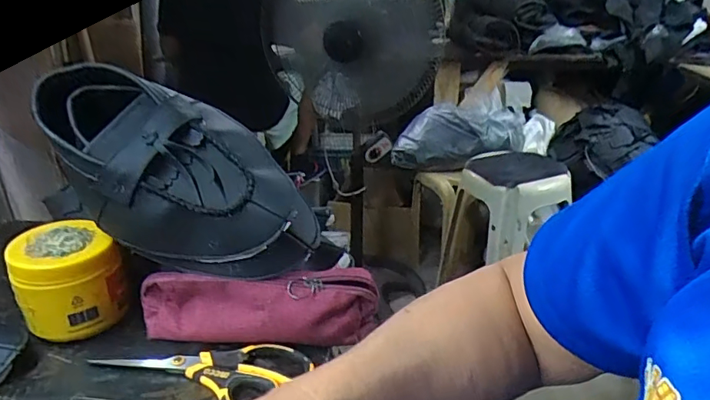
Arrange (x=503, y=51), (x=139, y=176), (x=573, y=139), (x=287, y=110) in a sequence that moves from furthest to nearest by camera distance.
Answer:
(x=287, y=110)
(x=503, y=51)
(x=573, y=139)
(x=139, y=176)

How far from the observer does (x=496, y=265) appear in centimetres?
36.8

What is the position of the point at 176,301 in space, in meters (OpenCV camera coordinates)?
(-0.176, 0.100, 0.498)

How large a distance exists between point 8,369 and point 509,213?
1064mm

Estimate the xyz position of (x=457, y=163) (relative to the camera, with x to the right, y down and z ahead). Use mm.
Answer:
(322, -115, 1587)

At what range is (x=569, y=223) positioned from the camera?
0.989 ft

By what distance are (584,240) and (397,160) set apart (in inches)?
54.86

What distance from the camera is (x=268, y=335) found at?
0.474 metres

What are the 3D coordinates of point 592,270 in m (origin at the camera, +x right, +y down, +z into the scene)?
(0.124, 0.037, 0.263)

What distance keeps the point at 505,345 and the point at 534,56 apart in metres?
1.487

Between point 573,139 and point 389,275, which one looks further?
point 389,275

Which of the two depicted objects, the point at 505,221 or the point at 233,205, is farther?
the point at 505,221

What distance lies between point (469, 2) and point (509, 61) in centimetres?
34.3

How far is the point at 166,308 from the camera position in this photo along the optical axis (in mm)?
500

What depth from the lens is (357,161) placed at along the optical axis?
1.595 meters

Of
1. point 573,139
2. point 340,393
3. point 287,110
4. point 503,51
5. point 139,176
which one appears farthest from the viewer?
point 287,110

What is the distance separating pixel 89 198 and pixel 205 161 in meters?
0.116

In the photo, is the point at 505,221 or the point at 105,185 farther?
the point at 505,221

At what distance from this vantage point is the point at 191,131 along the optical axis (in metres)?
0.484

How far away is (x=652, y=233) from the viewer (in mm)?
228

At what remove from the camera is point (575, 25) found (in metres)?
1.633

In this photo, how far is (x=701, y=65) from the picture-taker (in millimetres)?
1443

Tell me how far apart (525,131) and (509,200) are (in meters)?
0.503
